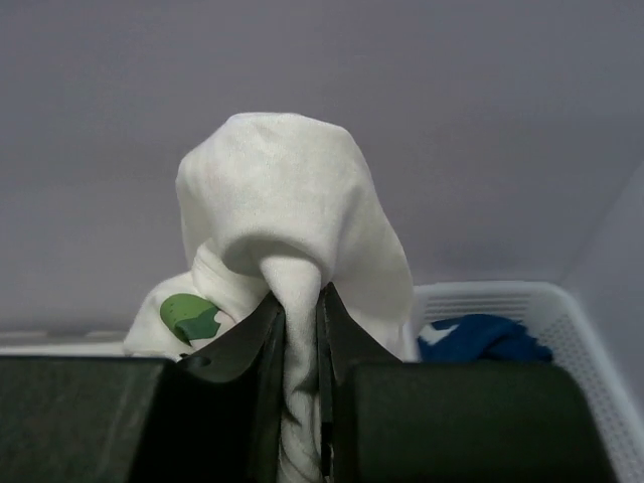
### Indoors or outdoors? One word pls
Indoors

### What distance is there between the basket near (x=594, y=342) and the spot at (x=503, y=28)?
Around 0.431 meters.

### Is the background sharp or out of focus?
The background is soft and out of focus, and the scene is fairly dim.

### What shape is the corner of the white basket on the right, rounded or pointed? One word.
Rounded

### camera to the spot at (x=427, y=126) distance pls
Around 0.420 meters.

